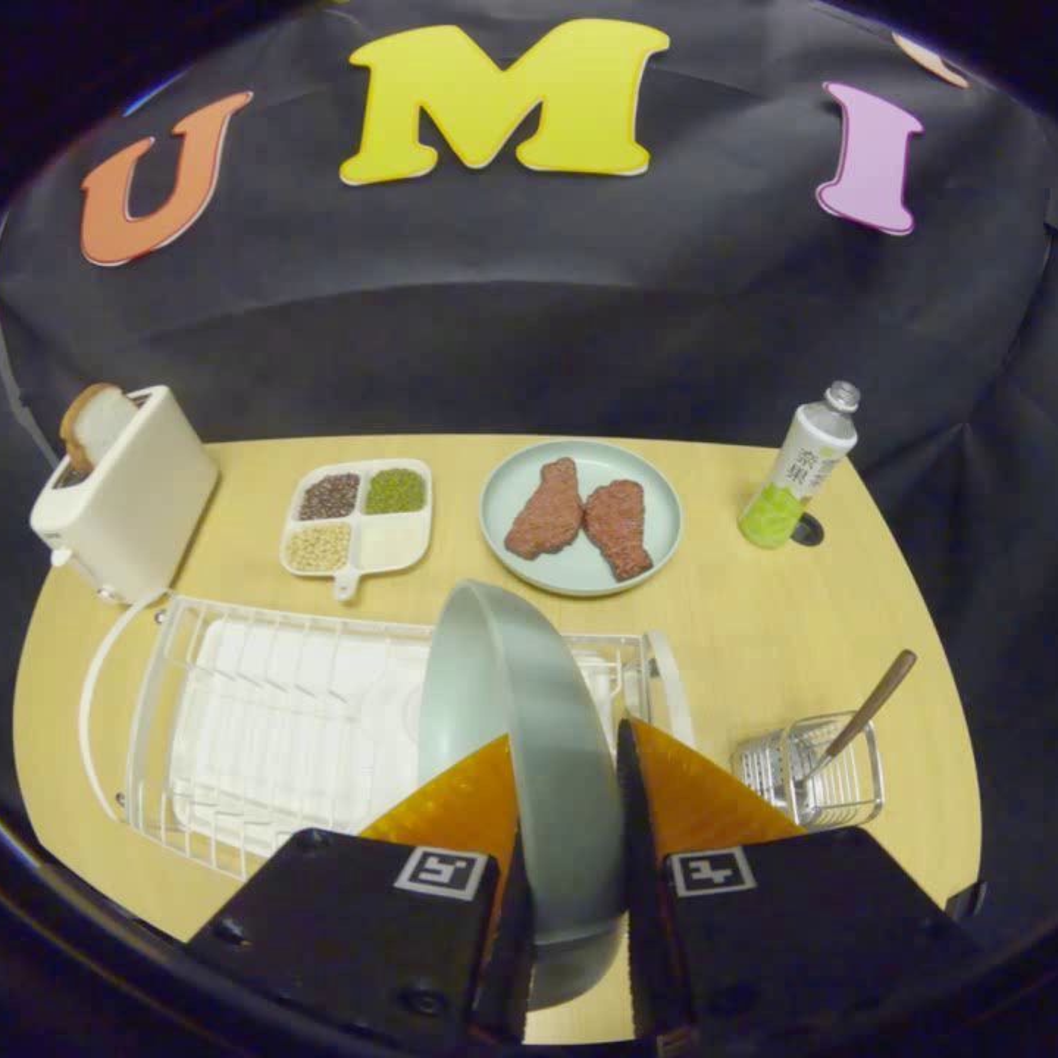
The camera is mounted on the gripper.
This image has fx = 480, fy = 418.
Q1. Determine whether the dish rack near (x=282, y=692) or the plate near (x=576, y=575) is closer to the camera.
A1. the dish rack

Q2. The plate near (x=576, y=575): how wide, in cm? Round it. Spell it out.
A2. twenty-one centimetres

Q3. Who is nearer to the camera, the small divided dish near (x=387, y=538) or the bottle near (x=817, y=443)?
A3. the bottle

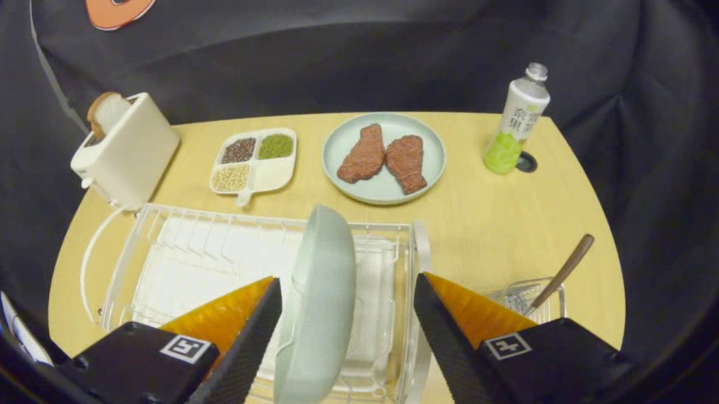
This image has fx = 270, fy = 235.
Q4. Determine whether the bottle near (x=527, y=94) or the small divided dish near (x=252, y=174) is closer to the camera.
A4. the bottle

